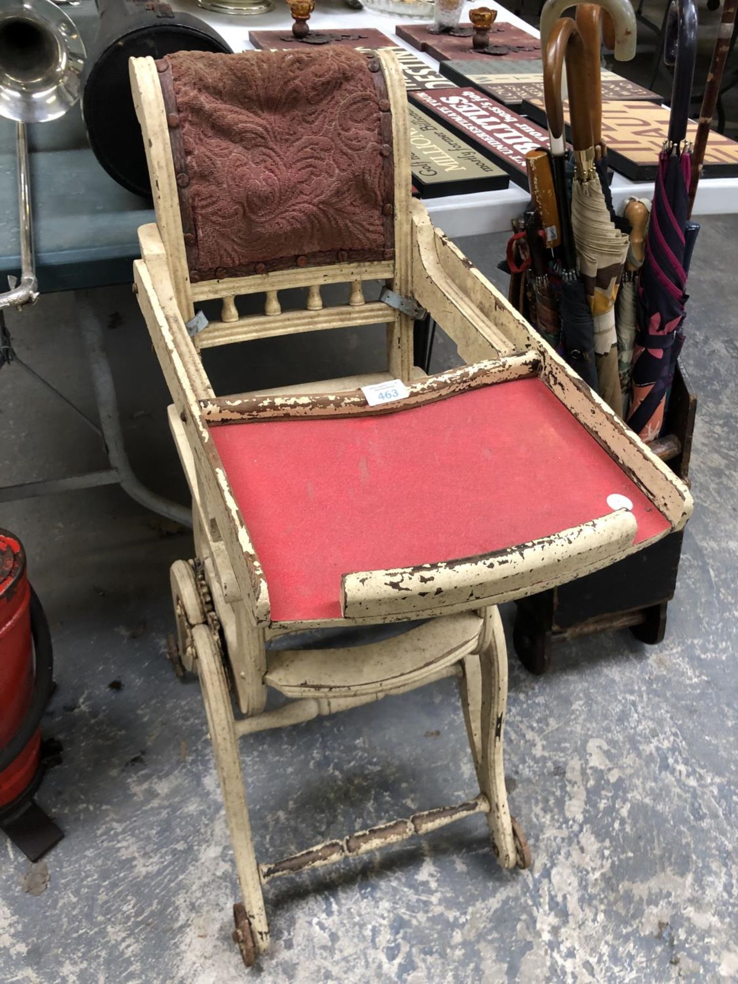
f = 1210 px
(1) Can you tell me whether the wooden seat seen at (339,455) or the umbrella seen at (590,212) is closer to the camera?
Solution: the wooden seat
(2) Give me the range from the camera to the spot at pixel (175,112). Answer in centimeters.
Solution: approx. 151.6 cm
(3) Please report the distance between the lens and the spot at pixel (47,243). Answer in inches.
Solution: approx. 68.7 in
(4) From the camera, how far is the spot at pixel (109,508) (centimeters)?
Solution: approx. 227.8 cm
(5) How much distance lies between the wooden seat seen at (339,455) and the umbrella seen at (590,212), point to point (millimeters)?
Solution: approx. 520 mm
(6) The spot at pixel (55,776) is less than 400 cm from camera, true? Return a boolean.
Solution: true
